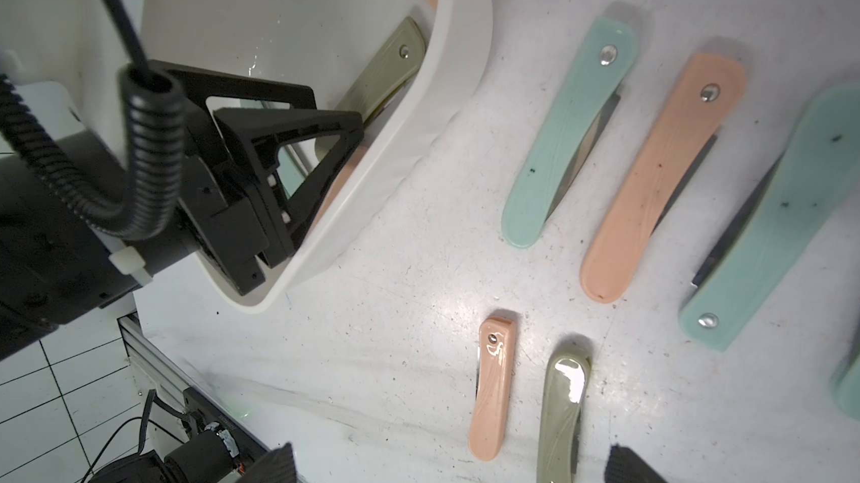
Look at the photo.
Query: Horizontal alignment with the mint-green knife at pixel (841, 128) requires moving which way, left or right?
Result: right
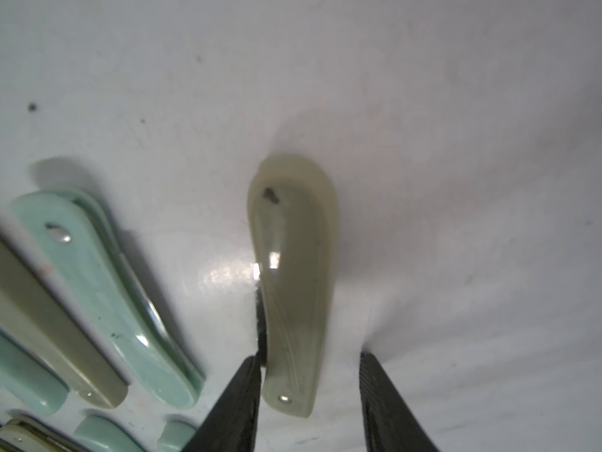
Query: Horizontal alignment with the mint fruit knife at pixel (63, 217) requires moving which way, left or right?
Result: left
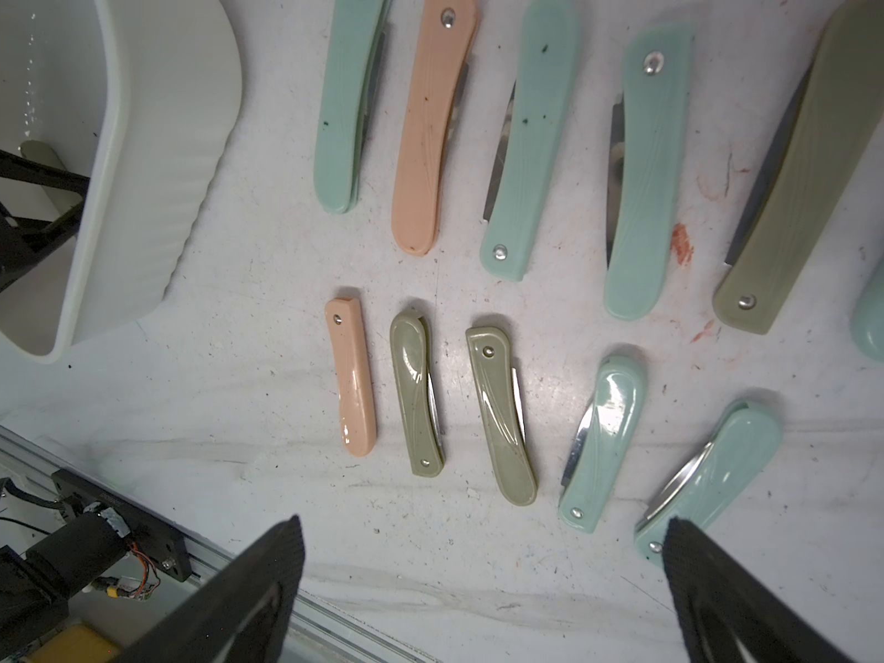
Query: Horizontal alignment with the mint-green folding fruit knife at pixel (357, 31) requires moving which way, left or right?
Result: left
